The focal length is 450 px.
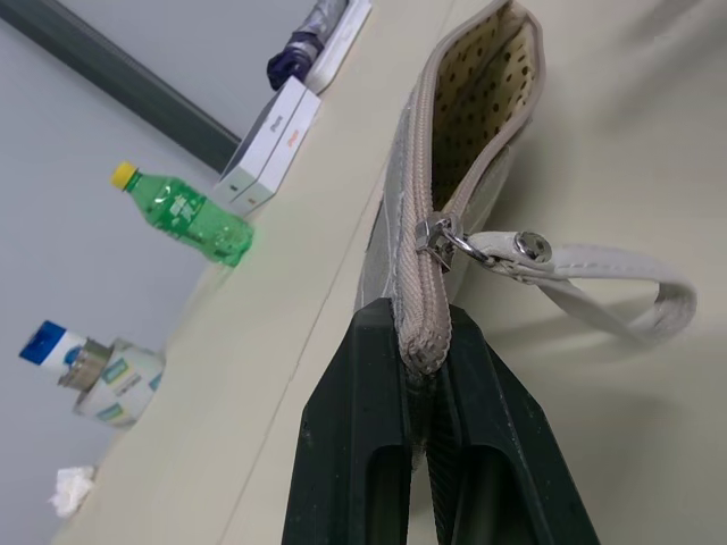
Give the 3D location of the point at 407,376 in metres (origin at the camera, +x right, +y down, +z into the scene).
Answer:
(0.007, 0.016, 0.071)

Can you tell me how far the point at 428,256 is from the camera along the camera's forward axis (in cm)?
8.1

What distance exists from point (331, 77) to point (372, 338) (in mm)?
635

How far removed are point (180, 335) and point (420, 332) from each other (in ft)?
1.747

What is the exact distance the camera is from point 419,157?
0.099 meters

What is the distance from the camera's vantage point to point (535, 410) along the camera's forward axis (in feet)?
0.214

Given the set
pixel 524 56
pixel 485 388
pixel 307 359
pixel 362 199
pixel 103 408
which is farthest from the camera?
pixel 103 408

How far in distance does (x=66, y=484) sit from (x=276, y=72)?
56.9 cm

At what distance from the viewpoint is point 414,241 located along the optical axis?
0.271 ft

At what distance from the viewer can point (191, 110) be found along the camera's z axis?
0.874 metres

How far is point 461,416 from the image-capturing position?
63mm

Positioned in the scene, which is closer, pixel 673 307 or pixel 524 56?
pixel 673 307

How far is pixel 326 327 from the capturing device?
279 mm

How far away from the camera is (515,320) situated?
0.158 m

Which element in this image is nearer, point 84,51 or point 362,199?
point 362,199

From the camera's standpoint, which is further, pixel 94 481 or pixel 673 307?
pixel 94 481

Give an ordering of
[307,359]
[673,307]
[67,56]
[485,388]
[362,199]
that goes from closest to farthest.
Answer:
[485,388]
[673,307]
[307,359]
[362,199]
[67,56]

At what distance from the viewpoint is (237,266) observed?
1.673ft

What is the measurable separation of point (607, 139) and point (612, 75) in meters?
0.039

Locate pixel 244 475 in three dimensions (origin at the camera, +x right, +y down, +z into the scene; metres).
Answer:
(-0.069, 0.116, 0.258)

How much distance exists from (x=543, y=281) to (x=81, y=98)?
0.990 m

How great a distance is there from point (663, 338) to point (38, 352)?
0.547 metres

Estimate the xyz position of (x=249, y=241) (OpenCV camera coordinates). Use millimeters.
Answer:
(-131, -39, 514)
